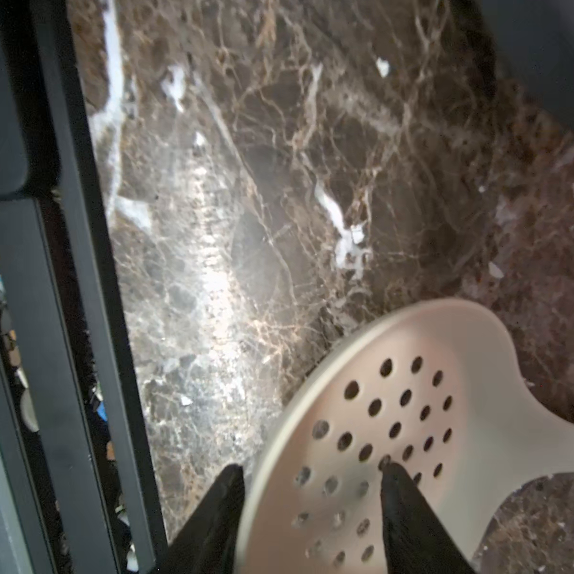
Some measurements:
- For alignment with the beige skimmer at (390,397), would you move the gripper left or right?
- Going by the photo, right.
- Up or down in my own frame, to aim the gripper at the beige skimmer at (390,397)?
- It's up.
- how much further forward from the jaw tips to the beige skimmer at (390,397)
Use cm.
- About 1.0 cm along the axis.
